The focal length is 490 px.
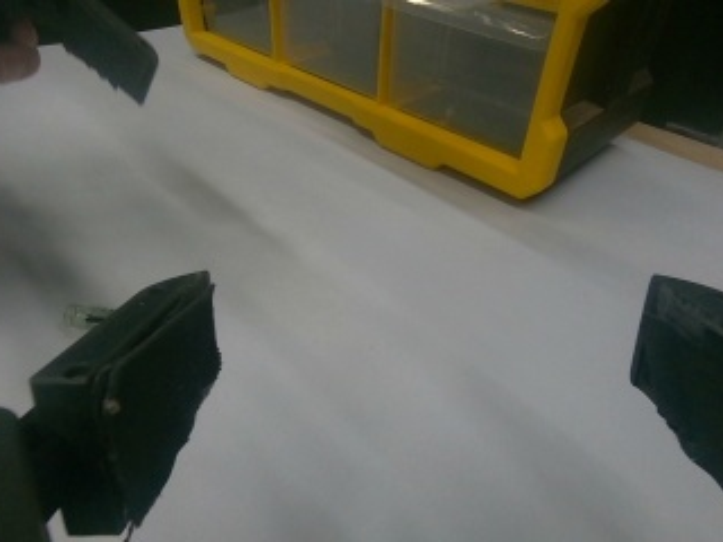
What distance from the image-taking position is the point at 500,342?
8.47 inches

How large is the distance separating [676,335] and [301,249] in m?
0.202

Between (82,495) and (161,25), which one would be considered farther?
(161,25)

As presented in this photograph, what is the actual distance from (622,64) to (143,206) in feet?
0.990

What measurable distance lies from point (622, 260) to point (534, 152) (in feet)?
0.251

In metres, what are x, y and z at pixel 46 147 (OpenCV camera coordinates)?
(-0.215, -0.084, 0.339)

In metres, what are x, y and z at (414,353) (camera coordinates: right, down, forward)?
(0.023, 0.035, 0.209)

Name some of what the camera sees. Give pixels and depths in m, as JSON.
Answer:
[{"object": "vial", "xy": [80, 315], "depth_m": 0.212}]

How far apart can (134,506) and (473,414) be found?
0.140 m

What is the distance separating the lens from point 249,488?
0.162 metres

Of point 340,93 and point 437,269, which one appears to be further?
point 340,93

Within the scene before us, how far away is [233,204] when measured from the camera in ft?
0.961

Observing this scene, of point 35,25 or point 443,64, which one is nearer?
point 35,25

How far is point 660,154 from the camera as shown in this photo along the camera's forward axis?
0.363 m

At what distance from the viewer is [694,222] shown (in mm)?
293

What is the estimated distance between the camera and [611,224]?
0.289 metres

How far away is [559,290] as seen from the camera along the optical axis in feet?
0.796

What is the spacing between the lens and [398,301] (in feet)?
0.764
